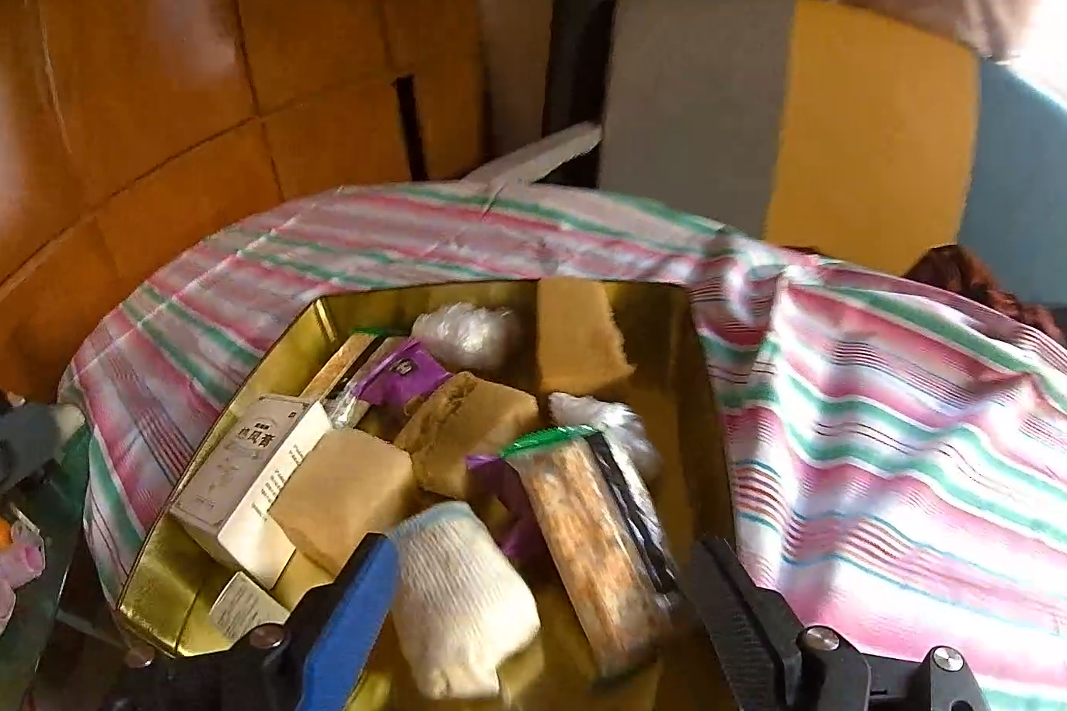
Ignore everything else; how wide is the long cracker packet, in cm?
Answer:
approx. 4.5 cm
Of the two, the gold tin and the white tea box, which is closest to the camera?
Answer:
the white tea box
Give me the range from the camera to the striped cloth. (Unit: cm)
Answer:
approx. 22.5 cm
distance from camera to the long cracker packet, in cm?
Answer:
approx. 18.0 cm
